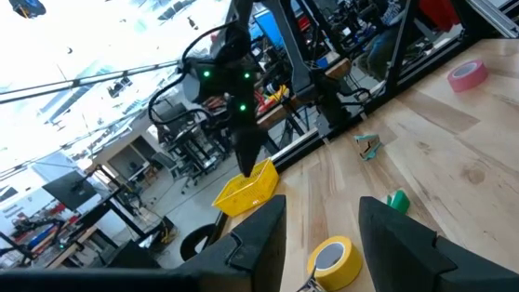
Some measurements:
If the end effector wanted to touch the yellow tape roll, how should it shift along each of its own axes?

31 millimeters right; 165 millimeters down; 196 millimeters forward

